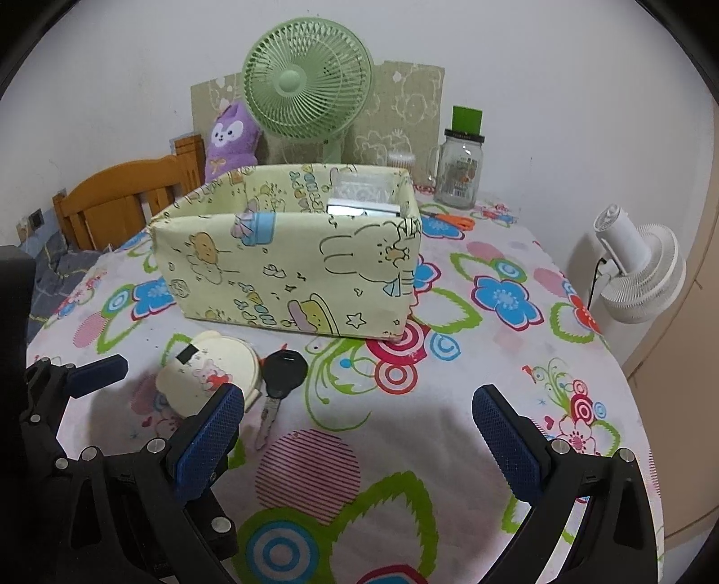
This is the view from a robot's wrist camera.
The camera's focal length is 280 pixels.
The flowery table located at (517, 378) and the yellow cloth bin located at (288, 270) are 7.1 inches apart.
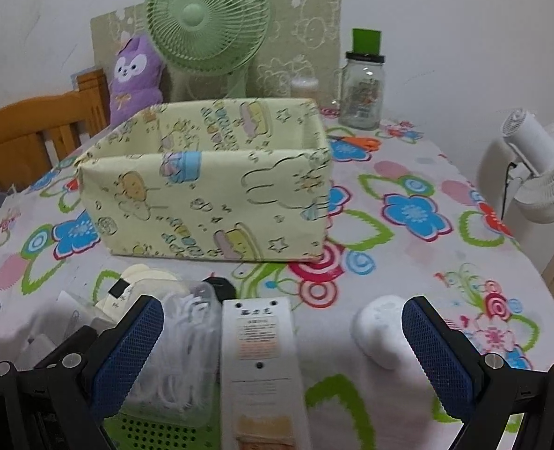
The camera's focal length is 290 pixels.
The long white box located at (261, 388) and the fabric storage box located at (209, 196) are 4.9 inches apart.
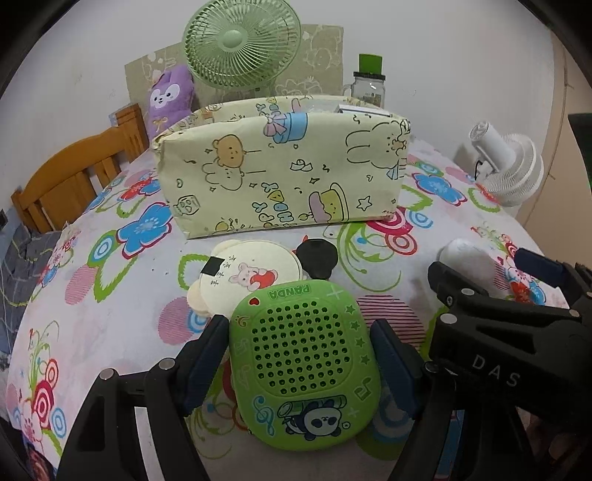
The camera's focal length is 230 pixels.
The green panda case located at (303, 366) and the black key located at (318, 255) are 3.5 inches apart.
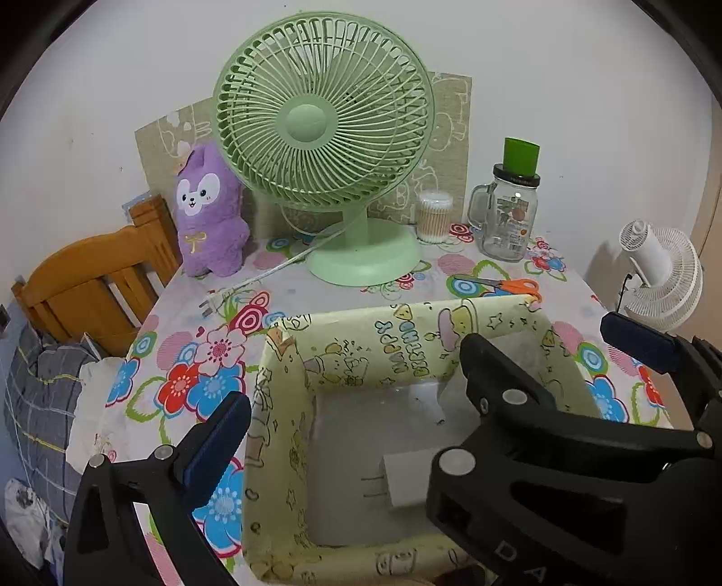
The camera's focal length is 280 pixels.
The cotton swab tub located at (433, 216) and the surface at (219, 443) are 16.1 inches apart.
